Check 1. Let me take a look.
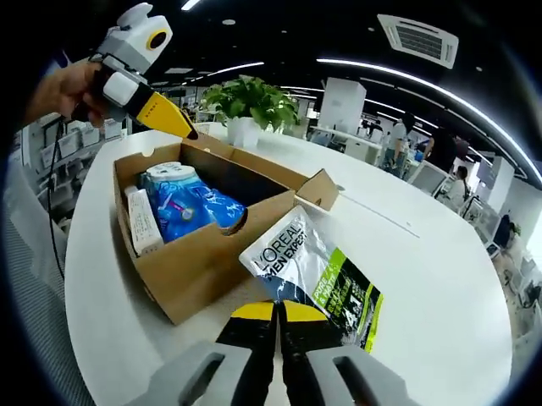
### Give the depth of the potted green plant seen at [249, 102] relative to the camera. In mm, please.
From the viewpoint of this photo, the potted green plant seen at [249, 102] is 550 millimetres away.

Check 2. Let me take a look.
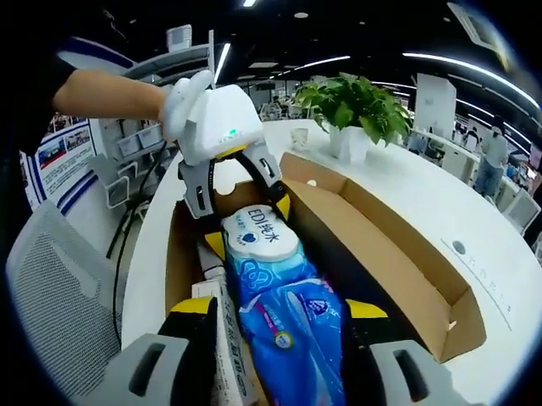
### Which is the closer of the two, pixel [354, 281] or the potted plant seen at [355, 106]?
Of pixel [354, 281] and the potted plant seen at [355, 106], the camera is closer to pixel [354, 281].

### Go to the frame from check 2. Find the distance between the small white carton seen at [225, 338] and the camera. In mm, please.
The small white carton seen at [225, 338] lies at roughly 107 millimetres from the camera.

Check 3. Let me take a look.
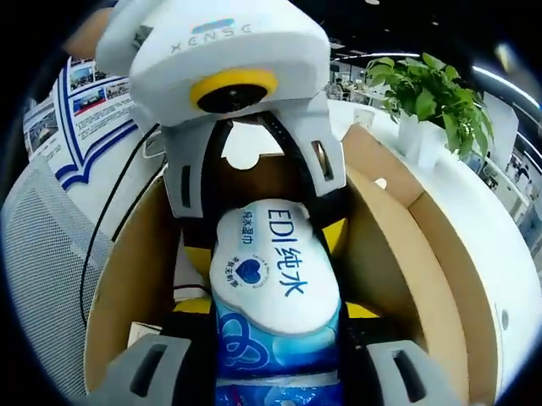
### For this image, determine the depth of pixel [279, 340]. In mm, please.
The z-distance from the camera to pixel [279, 340] is 74 millimetres.

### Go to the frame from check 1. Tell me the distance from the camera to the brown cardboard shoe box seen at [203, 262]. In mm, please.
The brown cardboard shoe box seen at [203, 262] has a depth from the camera of 115 millimetres.

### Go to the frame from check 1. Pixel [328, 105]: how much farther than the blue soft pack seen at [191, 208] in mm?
The extra depth of pixel [328, 105] over the blue soft pack seen at [191, 208] is 4409 millimetres.

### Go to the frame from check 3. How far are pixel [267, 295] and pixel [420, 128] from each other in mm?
distance from pixel [267, 295] to pixel [420, 128] is roughly 481 millimetres

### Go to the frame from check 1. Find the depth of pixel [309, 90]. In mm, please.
In camera coordinates, pixel [309, 90] has a depth of 4910 millimetres.

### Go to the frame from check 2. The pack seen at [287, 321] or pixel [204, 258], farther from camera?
Of the pack seen at [287, 321] and pixel [204, 258], the one farther from the camera is pixel [204, 258].

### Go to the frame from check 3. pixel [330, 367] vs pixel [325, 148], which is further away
Between pixel [330, 367] and pixel [325, 148], the one lying at greater depth is pixel [325, 148].

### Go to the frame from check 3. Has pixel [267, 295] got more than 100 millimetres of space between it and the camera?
No.

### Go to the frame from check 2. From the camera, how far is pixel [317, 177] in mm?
Pixel [317, 177] has a depth from the camera of 301 millimetres.

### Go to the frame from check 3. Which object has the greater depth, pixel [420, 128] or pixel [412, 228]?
Of pixel [420, 128] and pixel [412, 228], the more distant from the viewpoint is pixel [420, 128].

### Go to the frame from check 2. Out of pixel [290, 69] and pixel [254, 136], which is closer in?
Comparing pixel [290, 69] with pixel [254, 136], the nearer to the camera is pixel [254, 136].

